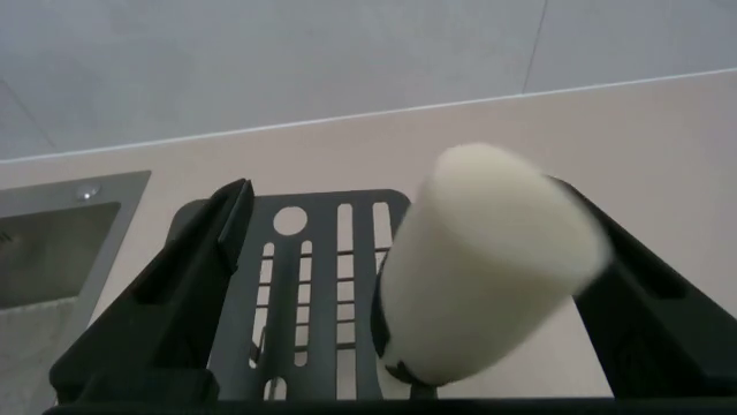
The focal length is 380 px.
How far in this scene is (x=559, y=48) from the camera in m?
0.58

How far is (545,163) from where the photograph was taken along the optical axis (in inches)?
19.91

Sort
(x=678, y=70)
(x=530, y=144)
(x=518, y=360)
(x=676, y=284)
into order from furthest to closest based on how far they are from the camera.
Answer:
(x=678, y=70) → (x=530, y=144) → (x=518, y=360) → (x=676, y=284)

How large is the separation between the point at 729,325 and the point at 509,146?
0.50 m

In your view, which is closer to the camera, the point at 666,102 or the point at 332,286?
the point at 332,286

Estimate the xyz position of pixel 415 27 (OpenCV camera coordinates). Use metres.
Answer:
(0.071, -0.268, 0.524)

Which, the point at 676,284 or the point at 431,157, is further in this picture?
the point at 431,157

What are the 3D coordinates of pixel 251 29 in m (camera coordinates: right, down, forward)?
(-0.149, -0.249, 0.494)

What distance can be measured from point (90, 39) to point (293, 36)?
25.4 centimetres

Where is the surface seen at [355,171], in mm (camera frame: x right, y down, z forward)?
(-13, -63, 515)

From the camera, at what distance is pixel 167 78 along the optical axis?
0.52 meters

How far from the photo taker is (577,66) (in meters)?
0.61

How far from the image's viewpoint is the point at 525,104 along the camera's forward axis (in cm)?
60.7

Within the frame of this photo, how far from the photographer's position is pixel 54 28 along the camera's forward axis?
462 millimetres

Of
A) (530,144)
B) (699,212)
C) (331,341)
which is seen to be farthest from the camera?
(530,144)

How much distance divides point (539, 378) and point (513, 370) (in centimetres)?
2.2

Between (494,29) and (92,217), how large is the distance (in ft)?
2.02

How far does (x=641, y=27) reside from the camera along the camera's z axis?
1.894ft

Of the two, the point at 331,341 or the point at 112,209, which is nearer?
the point at 331,341

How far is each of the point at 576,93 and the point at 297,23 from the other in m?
0.47

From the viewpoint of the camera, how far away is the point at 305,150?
0.55 meters

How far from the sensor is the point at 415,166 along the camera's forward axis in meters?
0.52
